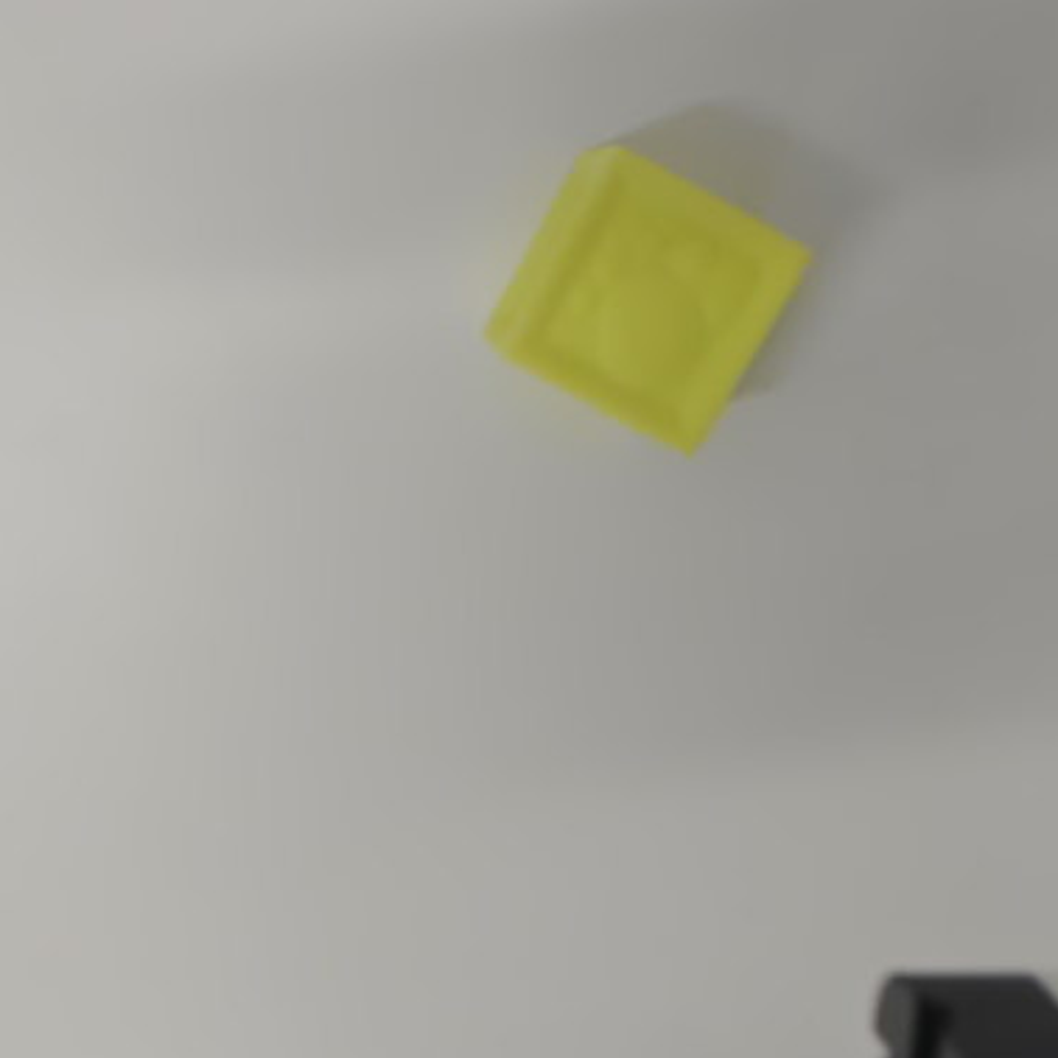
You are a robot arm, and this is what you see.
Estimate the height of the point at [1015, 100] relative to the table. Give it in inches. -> 0.0
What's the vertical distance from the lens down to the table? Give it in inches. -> 15.6
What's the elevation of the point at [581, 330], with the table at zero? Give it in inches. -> 2.0
